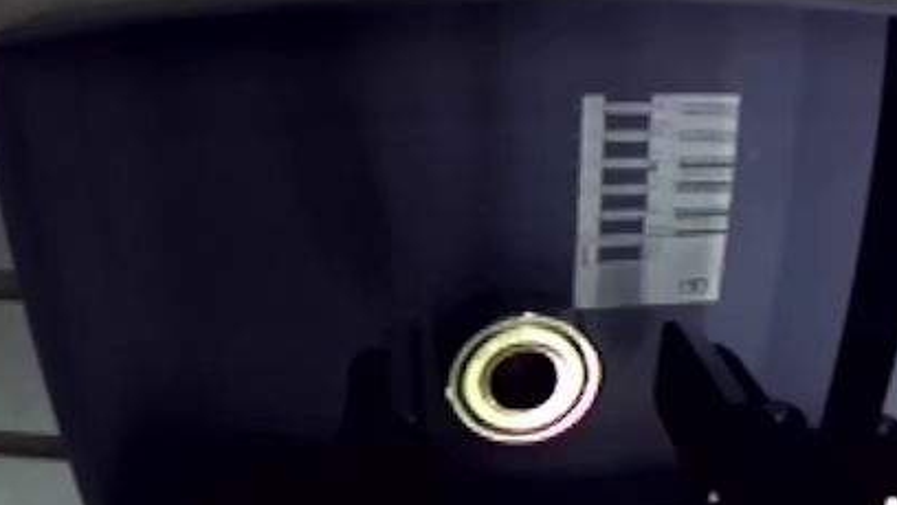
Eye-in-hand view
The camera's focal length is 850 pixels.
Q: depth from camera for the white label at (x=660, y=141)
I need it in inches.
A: 6.8 inches
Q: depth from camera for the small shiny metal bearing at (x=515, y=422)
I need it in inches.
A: 7.6 inches
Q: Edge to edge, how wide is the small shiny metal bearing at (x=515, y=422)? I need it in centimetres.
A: 3.5 centimetres
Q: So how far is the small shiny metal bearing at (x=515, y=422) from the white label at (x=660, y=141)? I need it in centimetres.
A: 7.2 centimetres
